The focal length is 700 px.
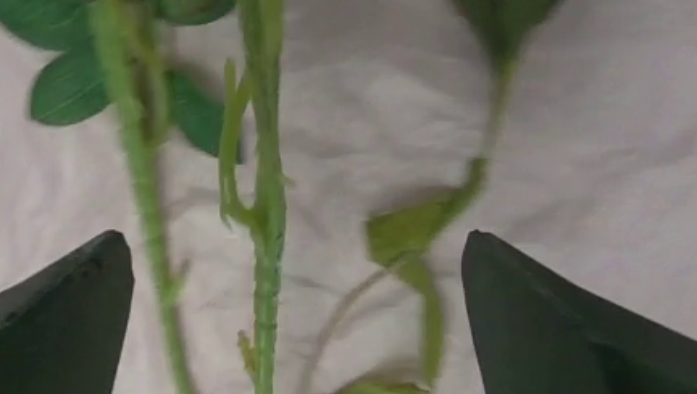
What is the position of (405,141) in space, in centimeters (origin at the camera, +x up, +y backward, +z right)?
(1.5, -18.9, 1.5)

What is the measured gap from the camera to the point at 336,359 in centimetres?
22.7

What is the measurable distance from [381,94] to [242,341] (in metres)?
0.099

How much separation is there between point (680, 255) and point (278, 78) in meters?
0.116

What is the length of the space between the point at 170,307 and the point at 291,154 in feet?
0.235

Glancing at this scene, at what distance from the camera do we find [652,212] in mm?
184

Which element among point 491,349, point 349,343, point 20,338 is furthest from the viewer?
point 349,343

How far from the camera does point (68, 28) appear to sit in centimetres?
18.3

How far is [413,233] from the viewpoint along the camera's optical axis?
19.8cm

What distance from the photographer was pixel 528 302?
0.112 meters

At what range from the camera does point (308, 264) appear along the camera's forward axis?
21.4 cm

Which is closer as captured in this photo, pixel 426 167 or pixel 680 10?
pixel 680 10

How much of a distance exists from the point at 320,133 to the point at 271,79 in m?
0.021

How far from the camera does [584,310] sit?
0.333 ft

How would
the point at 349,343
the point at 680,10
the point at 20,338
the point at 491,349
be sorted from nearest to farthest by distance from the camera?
the point at 20,338 → the point at 491,349 → the point at 680,10 → the point at 349,343

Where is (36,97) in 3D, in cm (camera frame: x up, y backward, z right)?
(2.9, -19.5, -9.0)

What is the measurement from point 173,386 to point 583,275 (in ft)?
0.477

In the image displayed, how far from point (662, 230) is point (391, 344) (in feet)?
0.278

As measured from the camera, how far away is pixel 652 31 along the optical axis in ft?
0.541

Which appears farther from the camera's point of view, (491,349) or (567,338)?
(491,349)

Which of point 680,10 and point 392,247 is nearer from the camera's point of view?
point 680,10

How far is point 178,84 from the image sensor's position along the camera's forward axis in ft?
0.630

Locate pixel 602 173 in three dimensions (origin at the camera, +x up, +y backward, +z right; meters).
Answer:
(0.006, -0.183, 0.065)
